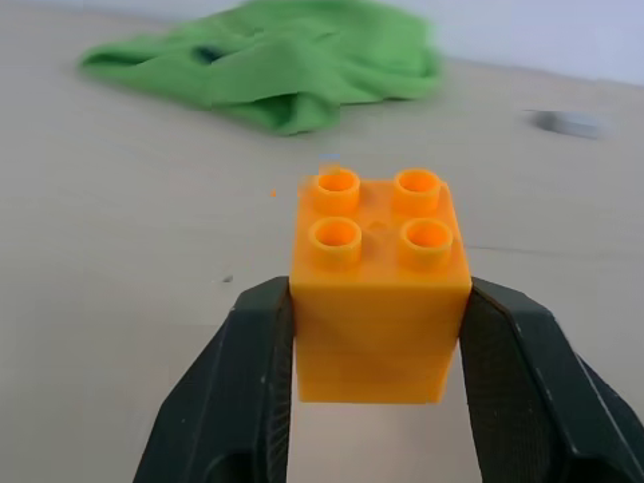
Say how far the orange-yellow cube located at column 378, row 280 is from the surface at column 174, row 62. In the real scene, the orange-yellow cube located at column 378, row 280 and the surface at column 174, row 62 are separated by 35.8 cm, point to point.
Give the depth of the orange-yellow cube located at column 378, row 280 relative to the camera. From where the picture was taken, the orange-yellow cube located at column 378, row 280 is about 8.7 cm away.
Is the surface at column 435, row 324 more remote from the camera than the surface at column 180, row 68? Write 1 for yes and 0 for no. 0
